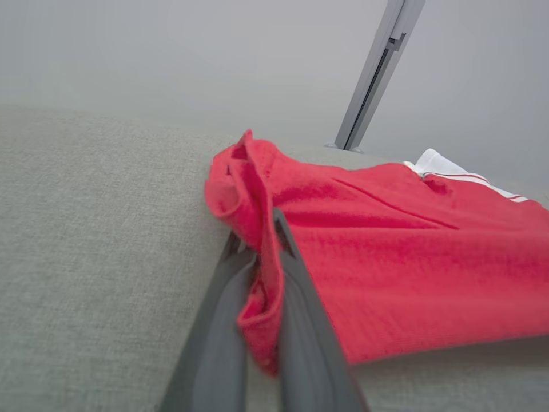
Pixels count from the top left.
Prompt: Compute the depth of point (414, 72) in camera coordinates.
Response: Roughly 603 millimetres.

Prompt: farther from camera: point (72, 204) than point (96, 48)? Reply YES or NO.
Response: NO.

Prompt: distance from camera to point (118, 42)?
Response: Roughly 540 millimetres.

Prompt: please estimate depth for point (544, 130)
Response: Roughly 674 millimetres.

Prompt: Depth reading at point (243, 62)?
Response: Roughly 573 millimetres.

Prompt: How far away does point (155, 197) sit from the point where this was shot?
Response: Roughly 224 millimetres.

